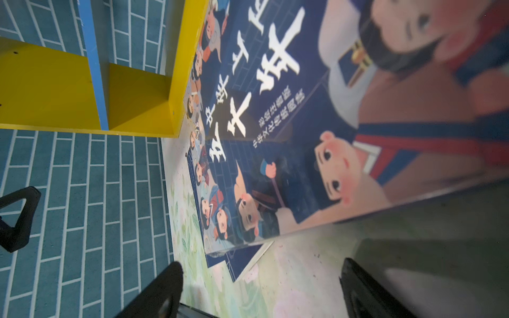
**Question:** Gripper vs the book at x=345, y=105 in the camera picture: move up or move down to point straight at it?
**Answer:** up

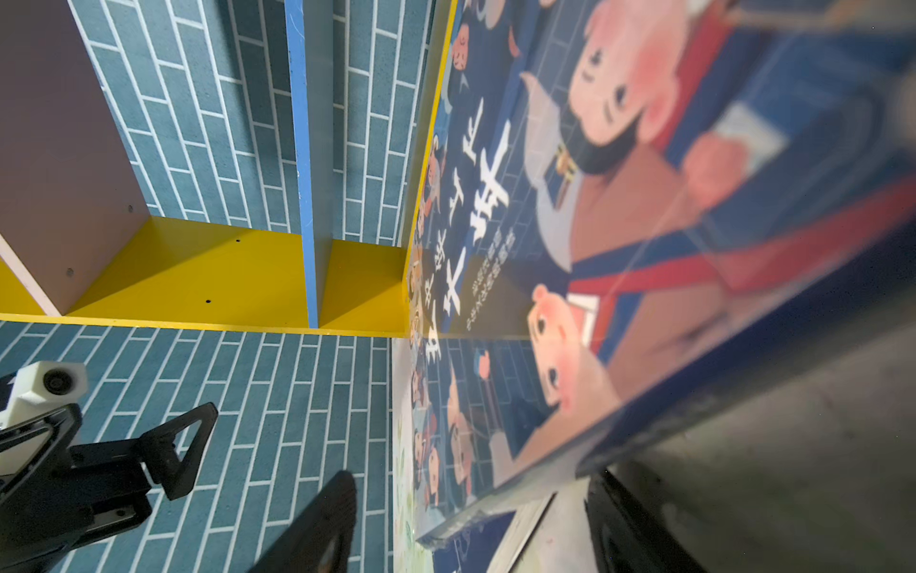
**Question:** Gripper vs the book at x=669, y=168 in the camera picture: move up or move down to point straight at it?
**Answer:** up

